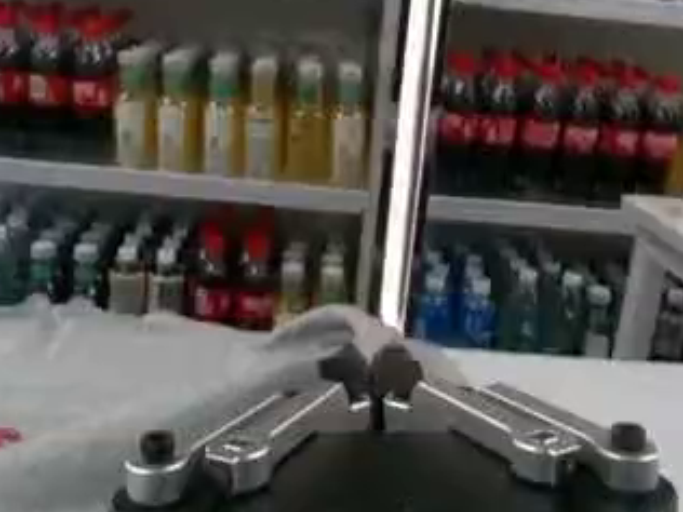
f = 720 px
**What's the distance from my viewpoint to point <662, 201>? A rough figure will do.**
Estimated at 1045 millimetres.

**What's the distance from my viewpoint to point <20, 266>? A rough figure will do.**
Estimated at 1256 millimetres.

**What's the distance from my viewpoint to point <85, 389>? A rough figure will do.**
Estimated at 388 millimetres.

